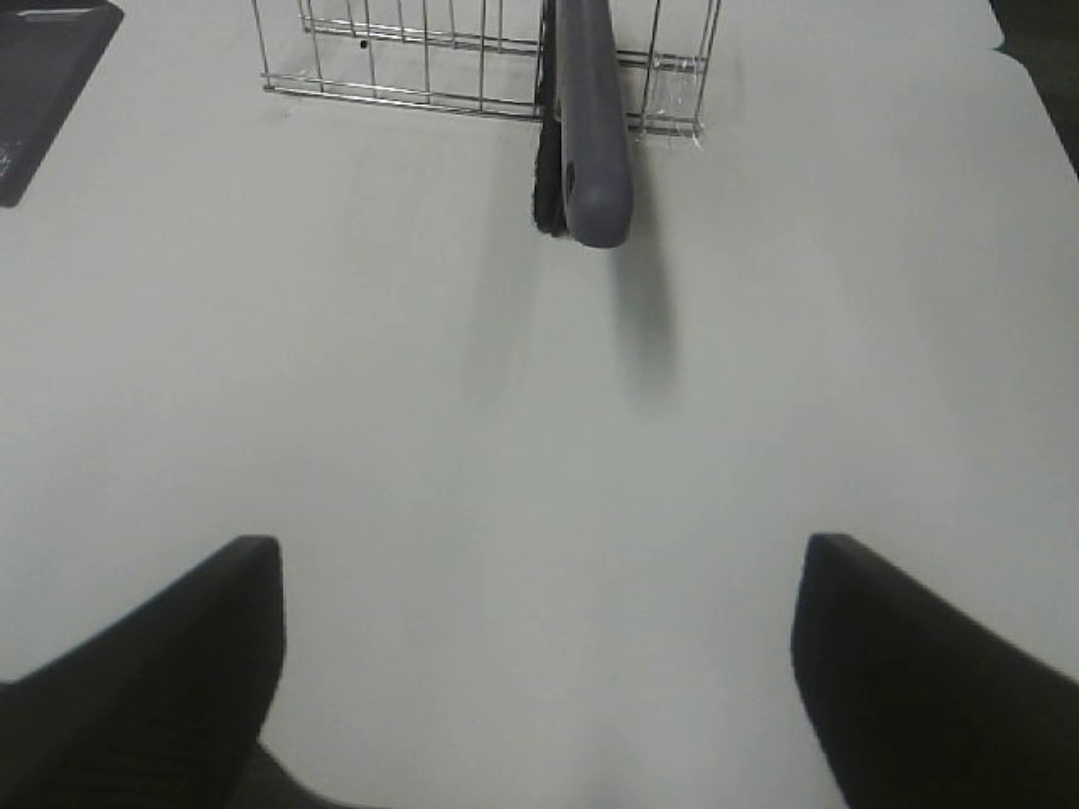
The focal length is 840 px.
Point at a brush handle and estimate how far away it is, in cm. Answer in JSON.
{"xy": [597, 184], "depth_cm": 31.5}
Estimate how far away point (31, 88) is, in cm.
55.5
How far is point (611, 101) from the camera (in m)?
0.35
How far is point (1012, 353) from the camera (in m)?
0.46
